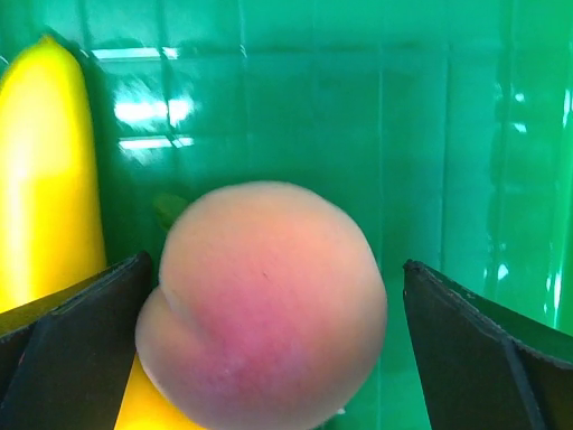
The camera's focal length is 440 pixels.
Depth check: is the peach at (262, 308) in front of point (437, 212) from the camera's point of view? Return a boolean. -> true
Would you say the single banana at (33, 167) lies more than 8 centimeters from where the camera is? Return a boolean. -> true
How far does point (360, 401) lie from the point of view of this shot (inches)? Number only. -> 7.5
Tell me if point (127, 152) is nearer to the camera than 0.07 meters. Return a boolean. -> false
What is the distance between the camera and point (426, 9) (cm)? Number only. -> 15.7
